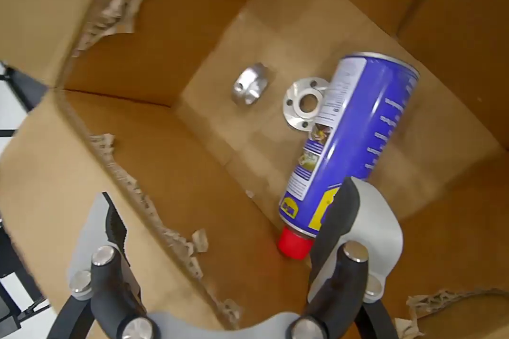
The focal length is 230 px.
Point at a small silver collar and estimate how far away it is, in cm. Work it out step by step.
Pixel: (250, 82)
Endpoints: (239, 101), (263, 65)
Apparent span = √((263 - 239)² + (101 - 65)²) = 43 px
True span ≈ 4.9 cm
Distance from the camera = focal length × true span / apparent span = 230 × 4.9 / 43 = 26.2 cm
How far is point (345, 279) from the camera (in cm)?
6.9
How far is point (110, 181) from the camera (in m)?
0.173
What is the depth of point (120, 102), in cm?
24.2
